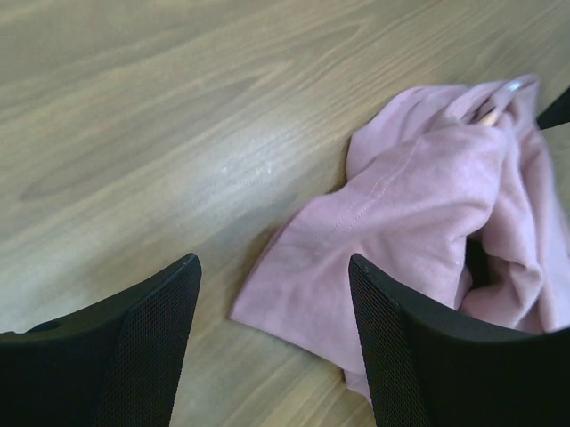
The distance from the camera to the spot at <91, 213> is 184 mm.
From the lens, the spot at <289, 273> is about 199 mm away.
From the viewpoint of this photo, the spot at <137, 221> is 193 mm away.
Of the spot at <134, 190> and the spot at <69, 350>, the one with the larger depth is the spot at <134, 190>.
